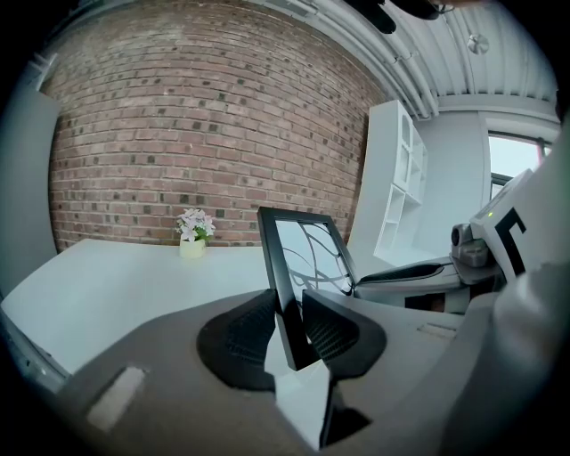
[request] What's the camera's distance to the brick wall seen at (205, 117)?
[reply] Roughly 46.1 cm.
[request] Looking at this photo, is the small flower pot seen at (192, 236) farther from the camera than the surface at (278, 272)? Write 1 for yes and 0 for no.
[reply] 1
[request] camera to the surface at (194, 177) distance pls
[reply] I'd say 52.6 cm.
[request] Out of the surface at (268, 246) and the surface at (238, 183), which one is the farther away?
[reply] Probably the surface at (238, 183).
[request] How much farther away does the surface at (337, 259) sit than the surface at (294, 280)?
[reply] 2.8 cm behind.
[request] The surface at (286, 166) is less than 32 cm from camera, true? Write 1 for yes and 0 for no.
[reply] 0
